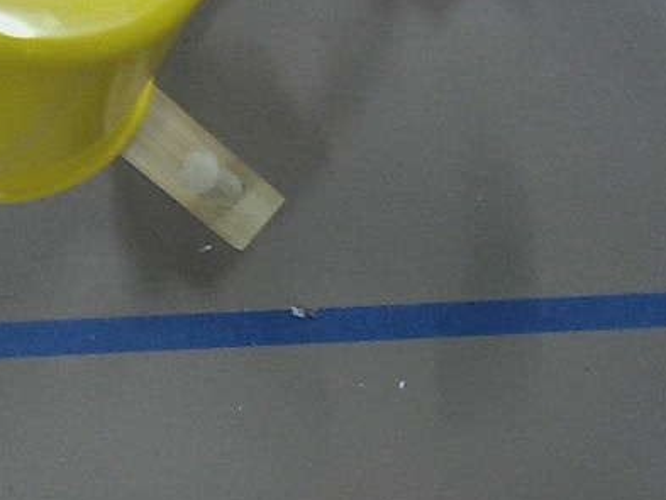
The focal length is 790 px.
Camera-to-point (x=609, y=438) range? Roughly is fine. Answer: 9 inches.
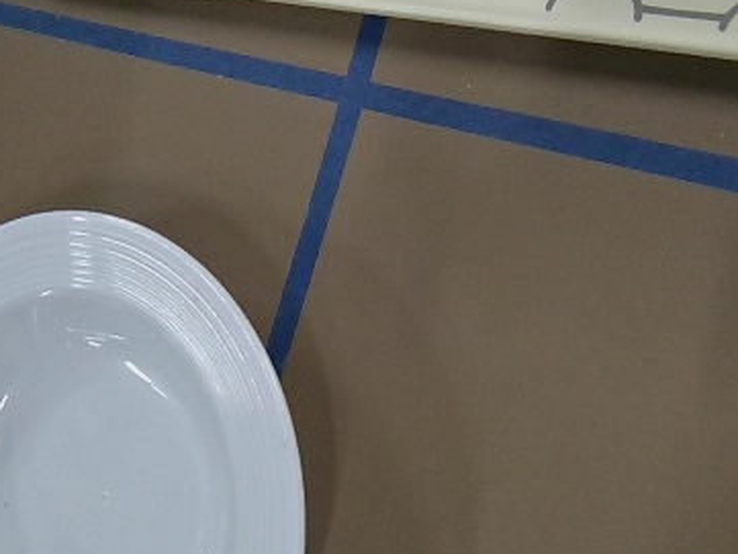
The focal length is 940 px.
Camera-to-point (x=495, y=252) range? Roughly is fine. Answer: 12 inches.
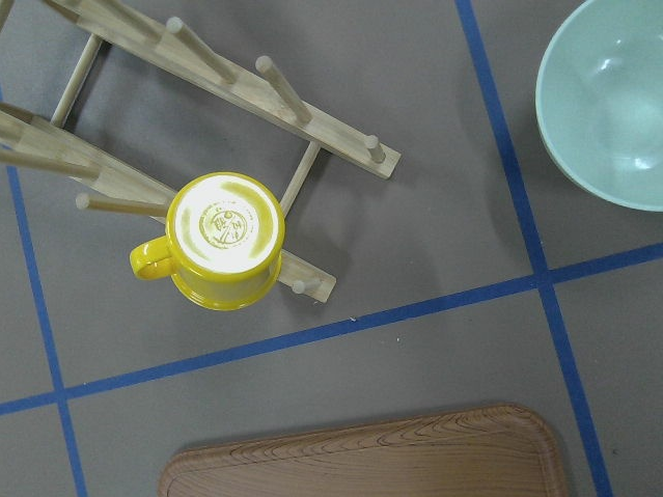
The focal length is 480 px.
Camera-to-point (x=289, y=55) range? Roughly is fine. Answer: 15 inches.
